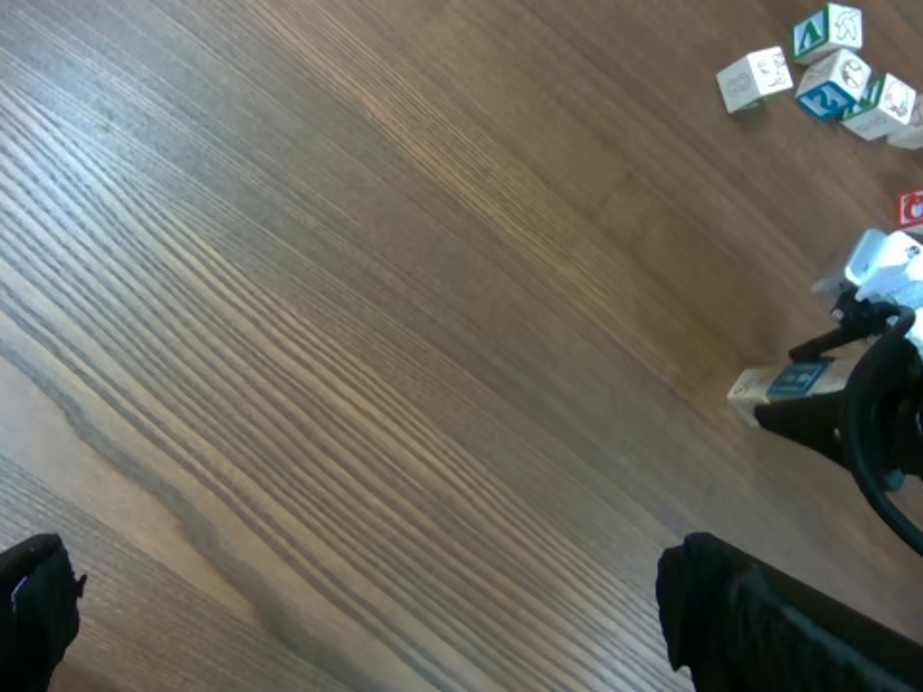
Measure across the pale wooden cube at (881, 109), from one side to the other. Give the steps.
Physical span ≈ 3.7 cm
Opposite edges: (864, 95), (901, 126)
Span in the image = √((901 - 864)² + (126 - 95)²) = 48 px
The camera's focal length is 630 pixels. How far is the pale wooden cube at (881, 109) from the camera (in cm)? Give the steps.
Depth = focal length × physical span / span in the image = 630 × 3.7 / 48 = 48.6 cm
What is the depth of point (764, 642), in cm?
7.4
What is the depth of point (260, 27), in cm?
36.3
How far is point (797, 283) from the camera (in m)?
0.453
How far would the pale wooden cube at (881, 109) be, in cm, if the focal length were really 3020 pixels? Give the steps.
Depth = focal length × physical span / span in the image = 3020 × 3.7 / 48 = 232.8 cm
